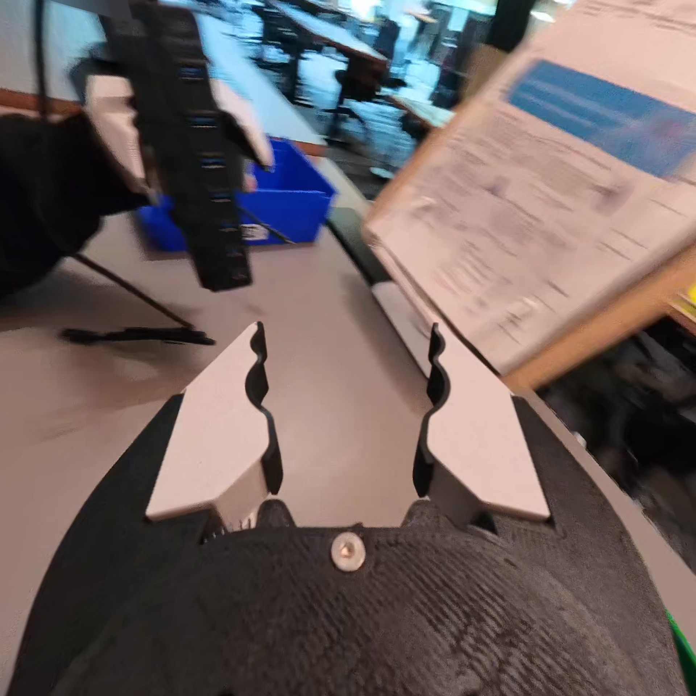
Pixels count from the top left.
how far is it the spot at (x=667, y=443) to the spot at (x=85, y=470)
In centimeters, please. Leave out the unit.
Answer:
220.9
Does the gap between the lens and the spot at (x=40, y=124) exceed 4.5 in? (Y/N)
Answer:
Y
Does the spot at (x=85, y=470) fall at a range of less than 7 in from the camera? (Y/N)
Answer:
N
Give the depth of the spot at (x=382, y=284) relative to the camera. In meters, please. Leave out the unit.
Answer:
0.557
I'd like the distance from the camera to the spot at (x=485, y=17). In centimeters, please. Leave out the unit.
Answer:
196.9
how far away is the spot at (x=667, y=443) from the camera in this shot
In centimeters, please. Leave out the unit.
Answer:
145.3
